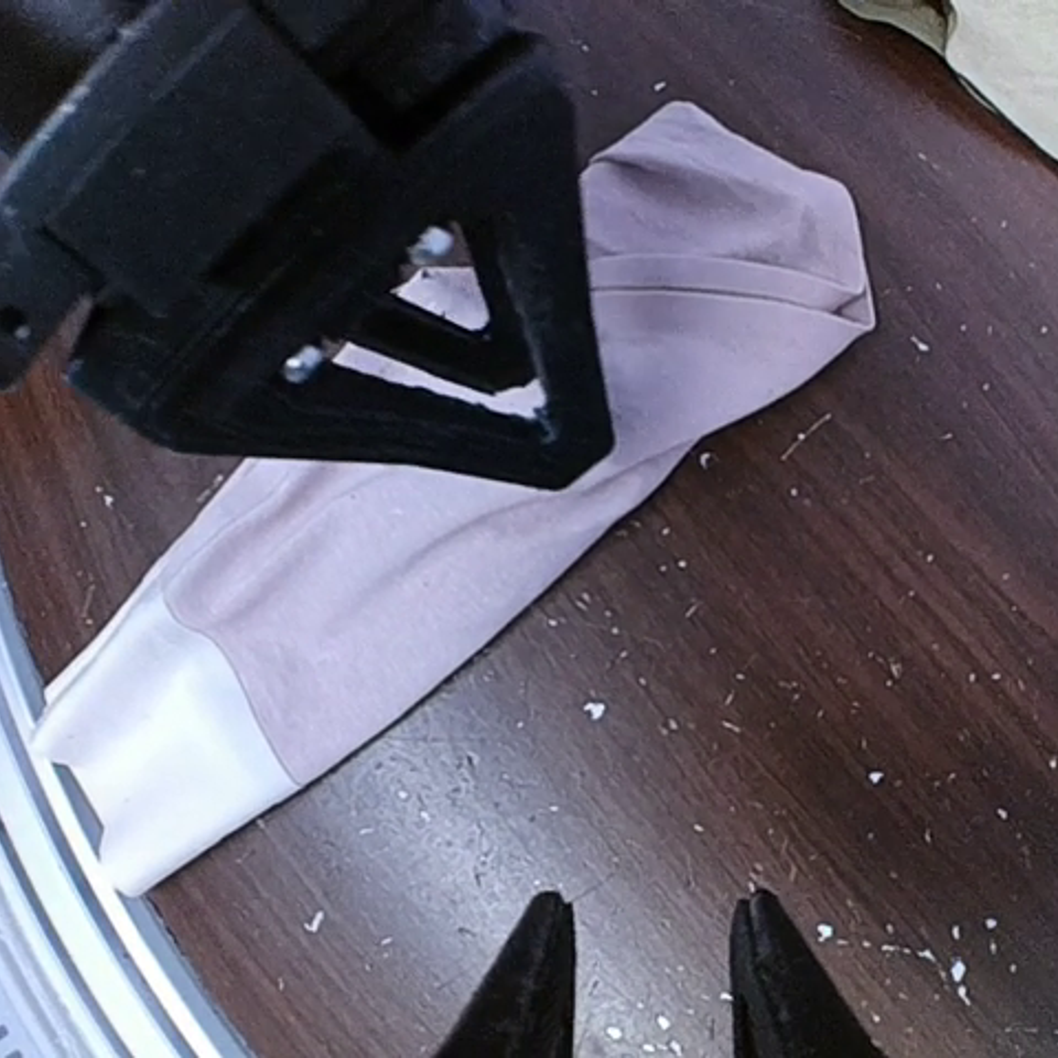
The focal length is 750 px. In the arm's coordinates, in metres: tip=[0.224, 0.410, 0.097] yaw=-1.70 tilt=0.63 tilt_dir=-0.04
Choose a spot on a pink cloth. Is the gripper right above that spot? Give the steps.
Pink cloth: at (344, 585)
Where the gripper would land: (673, 822)
Offset right in the image ≈ -0.081 m
Offset up in the image ≈ 0.059 m
Image right, in the arm's axes = (cos(yaw), sin(yaw)) = (cos(-1.70), sin(-1.70)) = (-0.129, -0.992)
Image up, in the arm's axes = (-sin(yaw), cos(yaw)) = (0.992, -0.129)
Move = offset right × image right + offset up × image up = -0.081 × (-0.129, -0.992) + 0.059 × (0.992, -0.129) = (0.069, 0.073) m
New position = tip + move = (0.224, 0.410) + (0.069, 0.073) = (0.293, 0.483) m
Distance to move = √(0.069² + 0.073²) = 0.100 m
Lined up (within 0.02 m)? 0.100 ≥ 0.02, so no
